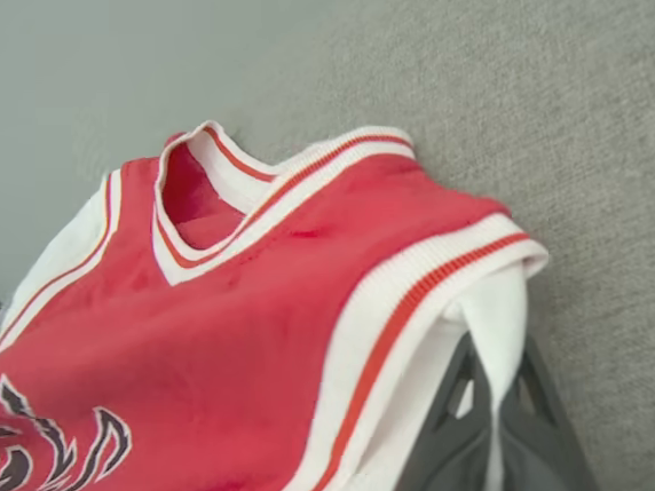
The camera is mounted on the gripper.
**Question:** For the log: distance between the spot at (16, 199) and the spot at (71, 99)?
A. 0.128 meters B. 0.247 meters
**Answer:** B

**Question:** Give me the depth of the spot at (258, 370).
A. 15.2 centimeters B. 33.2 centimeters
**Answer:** A

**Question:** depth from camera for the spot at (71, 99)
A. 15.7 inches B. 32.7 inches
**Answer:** B

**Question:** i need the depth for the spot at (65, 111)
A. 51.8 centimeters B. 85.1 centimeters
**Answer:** B

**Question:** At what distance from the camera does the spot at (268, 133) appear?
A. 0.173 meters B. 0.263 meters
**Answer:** B

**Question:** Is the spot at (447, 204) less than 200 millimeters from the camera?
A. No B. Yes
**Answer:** B

